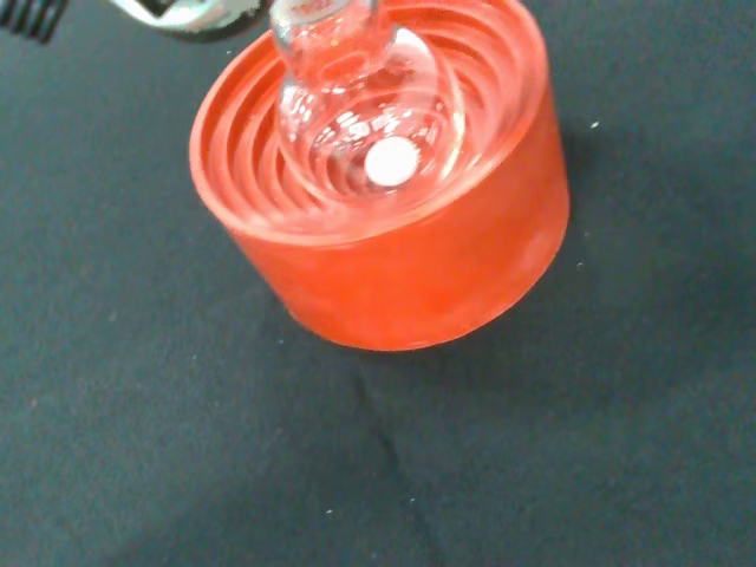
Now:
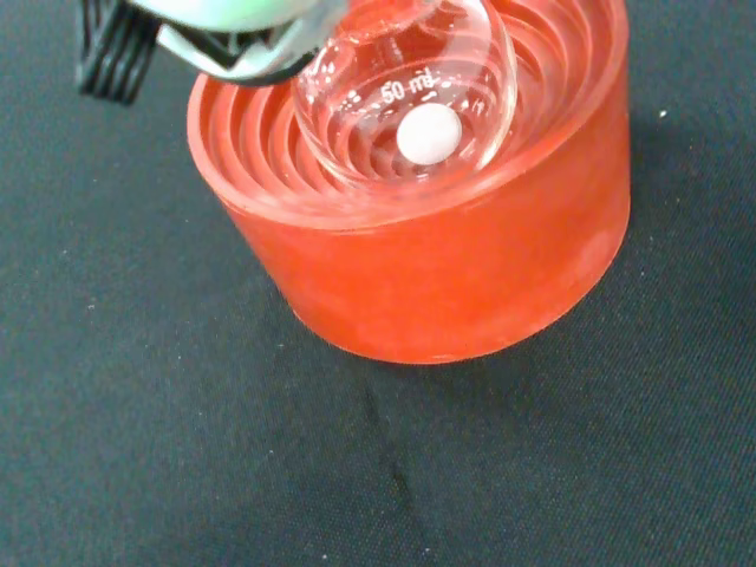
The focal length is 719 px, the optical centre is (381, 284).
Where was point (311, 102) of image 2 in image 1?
[292, 139]
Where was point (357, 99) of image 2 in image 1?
[331, 134]
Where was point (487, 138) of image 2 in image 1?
[442, 158]
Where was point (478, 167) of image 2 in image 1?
[437, 182]
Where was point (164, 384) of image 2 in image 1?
[183, 381]
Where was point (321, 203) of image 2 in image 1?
[306, 222]
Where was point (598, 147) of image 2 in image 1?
[530, 165]
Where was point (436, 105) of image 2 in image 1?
[396, 138]
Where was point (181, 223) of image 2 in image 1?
[186, 240]
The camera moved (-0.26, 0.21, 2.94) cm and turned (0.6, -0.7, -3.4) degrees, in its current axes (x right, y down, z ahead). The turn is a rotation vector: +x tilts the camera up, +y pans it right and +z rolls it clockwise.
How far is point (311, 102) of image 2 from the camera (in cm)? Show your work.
Match in image 1: (292, 139)
Lens distortion: small
Corrected for the turn = (292, 139) rotated by (-0.6, 0.7, 3.4) degrees = (310, 142)
Shift in y = 142 - 102 = 40 px
Pixels from centre = 142 - 284 = -142 px
Depth = (focal length · move down - pixels from centre · move ahead) / shift = (719 · 0.21 - (-142) · 2.94) / 40 = (150.99 - (-417.48)) / 40 = 568.47 / 40 = 14.2 cm
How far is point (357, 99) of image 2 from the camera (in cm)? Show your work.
Match in image 1: (331, 134)
Lens distortion: small
Corrected for the turn = (331, 134) rotated by (-0.6, 0.7, 3.4) degrees = (349, 140)
Shift in y = 140 - 99 = 41 px
Pixels from centre = 140 - 284 = -144 px
Depth = (focal length · move down - pixels from centre · move ahead) / shift = (719 · 0.21 - (-144) · 2.94) / 41 = (150.99 - (-423.36)) / 41 = 574.35 / 41 = 14.0 cm
